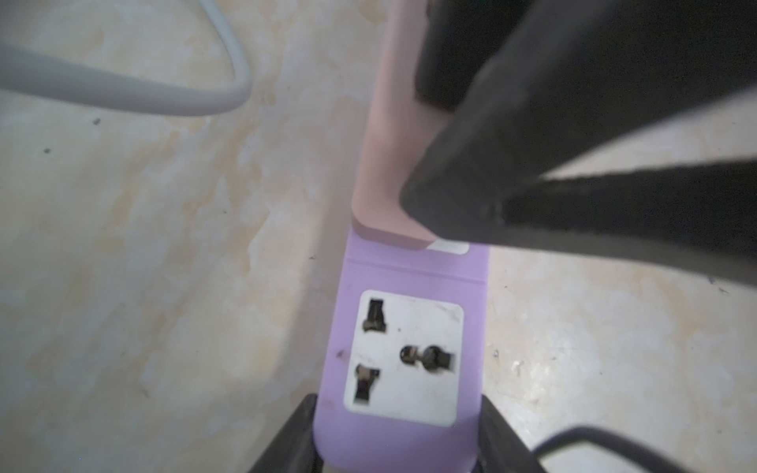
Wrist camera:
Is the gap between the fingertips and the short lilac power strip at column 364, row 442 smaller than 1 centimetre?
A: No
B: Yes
A
